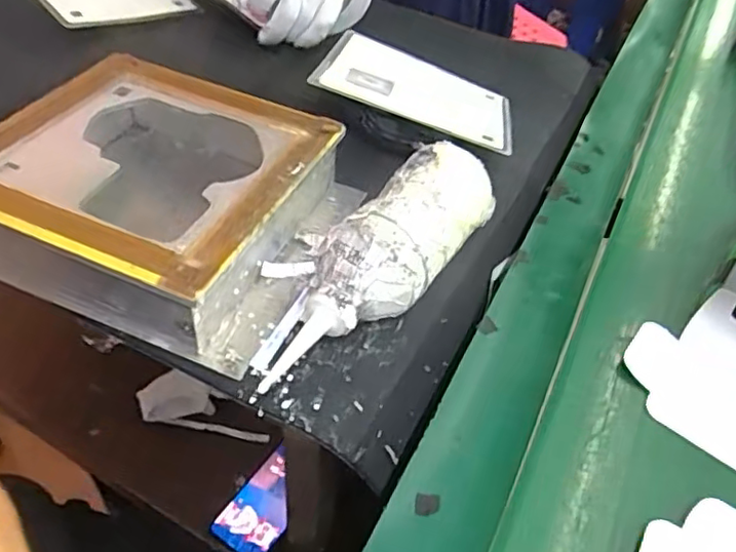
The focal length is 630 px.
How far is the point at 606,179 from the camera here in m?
0.514

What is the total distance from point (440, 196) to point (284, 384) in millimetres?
158

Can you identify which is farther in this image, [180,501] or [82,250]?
[180,501]

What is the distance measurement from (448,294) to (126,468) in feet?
1.667

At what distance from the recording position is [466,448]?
346 millimetres

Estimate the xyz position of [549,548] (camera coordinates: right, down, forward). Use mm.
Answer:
(90, 135, 314)

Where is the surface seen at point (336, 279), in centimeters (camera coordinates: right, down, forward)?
(-1.9, 0.2, 37.9)

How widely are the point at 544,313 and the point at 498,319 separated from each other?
0.110 ft

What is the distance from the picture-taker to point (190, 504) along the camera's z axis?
0.731 meters

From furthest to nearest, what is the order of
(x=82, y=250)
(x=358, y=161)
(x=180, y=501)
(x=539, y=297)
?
(x=180, y=501) → (x=358, y=161) → (x=539, y=297) → (x=82, y=250)

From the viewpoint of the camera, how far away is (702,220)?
0.497m

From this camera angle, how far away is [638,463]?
34.6cm

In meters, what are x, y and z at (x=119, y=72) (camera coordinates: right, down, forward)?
(-0.196, -0.161, 0.494)

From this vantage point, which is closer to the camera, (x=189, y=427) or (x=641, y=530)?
(x=641, y=530)

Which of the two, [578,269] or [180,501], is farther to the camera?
[180,501]

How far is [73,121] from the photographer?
44.6 cm

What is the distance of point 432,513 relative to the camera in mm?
320

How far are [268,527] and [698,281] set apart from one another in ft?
1.715

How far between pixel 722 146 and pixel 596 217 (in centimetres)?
18.4

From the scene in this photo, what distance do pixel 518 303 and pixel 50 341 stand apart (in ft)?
2.238

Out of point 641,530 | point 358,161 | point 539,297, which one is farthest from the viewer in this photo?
point 358,161

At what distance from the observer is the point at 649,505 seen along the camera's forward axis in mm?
327

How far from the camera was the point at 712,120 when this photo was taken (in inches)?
23.64
